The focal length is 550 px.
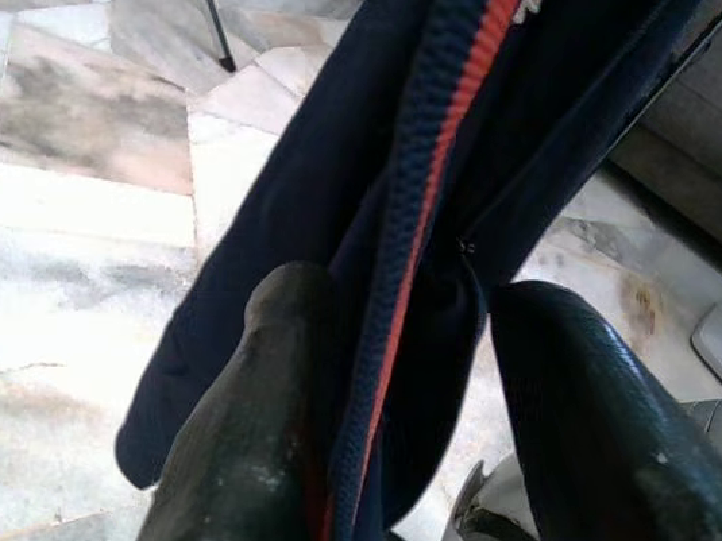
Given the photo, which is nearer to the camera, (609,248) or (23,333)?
(23,333)

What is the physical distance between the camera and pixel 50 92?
101.2cm

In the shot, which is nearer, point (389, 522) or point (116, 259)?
point (389, 522)

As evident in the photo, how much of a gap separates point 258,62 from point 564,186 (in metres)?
1.277

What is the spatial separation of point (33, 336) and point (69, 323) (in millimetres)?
47

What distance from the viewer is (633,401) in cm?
6.3

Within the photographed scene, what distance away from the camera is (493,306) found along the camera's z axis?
0.098 meters

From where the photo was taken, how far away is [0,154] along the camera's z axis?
0.902 meters

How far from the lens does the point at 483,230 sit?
0.118m

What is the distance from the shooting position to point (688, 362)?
3.958ft

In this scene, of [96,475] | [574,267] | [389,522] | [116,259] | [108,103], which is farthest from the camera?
[574,267]

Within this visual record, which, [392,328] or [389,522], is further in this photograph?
[389,522]

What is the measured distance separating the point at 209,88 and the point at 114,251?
0.466 m

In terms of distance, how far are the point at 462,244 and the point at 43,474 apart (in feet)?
2.389

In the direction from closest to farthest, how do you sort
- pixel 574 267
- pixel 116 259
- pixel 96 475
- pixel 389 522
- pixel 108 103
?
pixel 389 522 < pixel 96 475 < pixel 116 259 < pixel 108 103 < pixel 574 267

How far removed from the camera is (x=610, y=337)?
0.074m

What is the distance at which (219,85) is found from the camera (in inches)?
46.36

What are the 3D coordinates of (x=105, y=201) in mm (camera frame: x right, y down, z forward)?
(-425, -115, 918)

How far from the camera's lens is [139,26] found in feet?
3.934

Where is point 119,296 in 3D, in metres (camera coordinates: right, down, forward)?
(-0.365, 0.039, 0.833)

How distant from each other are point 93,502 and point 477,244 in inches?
28.06

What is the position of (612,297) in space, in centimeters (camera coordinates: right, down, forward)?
(57.9, 6.2, 124.1)

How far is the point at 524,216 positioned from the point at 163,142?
3.375 feet
